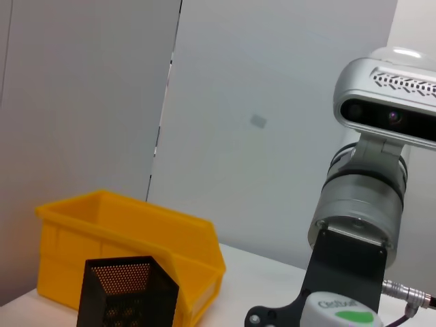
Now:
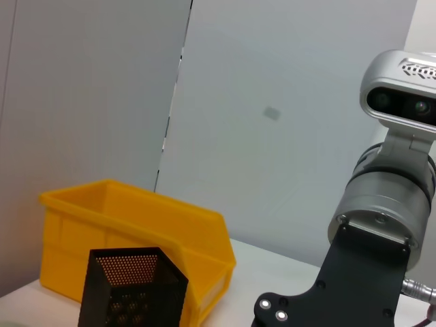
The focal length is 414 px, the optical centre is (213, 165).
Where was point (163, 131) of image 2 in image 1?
[154, 140]
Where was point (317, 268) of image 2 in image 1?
[303, 271]
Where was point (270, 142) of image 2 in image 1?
[258, 150]
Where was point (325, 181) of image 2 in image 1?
[311, 186]
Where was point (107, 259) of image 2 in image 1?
[102, 268]
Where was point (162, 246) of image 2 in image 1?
[154, 255]
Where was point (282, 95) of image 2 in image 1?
[268, 104]
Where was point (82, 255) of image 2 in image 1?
[78, 265]
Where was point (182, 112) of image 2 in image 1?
[172, 122]
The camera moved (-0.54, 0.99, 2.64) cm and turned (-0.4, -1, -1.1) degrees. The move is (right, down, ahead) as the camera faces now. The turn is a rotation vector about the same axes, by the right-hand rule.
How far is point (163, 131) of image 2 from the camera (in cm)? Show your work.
Same point in image 1: (154, 140)
Lens distortion: small
Corrected for the turn = (154, 140) rotated by (0.4, 1, 1.1) degrees = (162, 136)
Shift in y = 136 - 131 = 5 px, too small to triangulate
Depth by eye: about 83.0 cm
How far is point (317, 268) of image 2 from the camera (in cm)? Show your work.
Same point in image 1: (303, 271)
Lens distortion: small
Corrected for the turn = (303, 271) rotated by (0.4, 1, 1.1) degrees = (308, 270)
Shift in x = 308 - 317 = -9 px, too small to triangulate
Depth by eye: about 76.3 cm
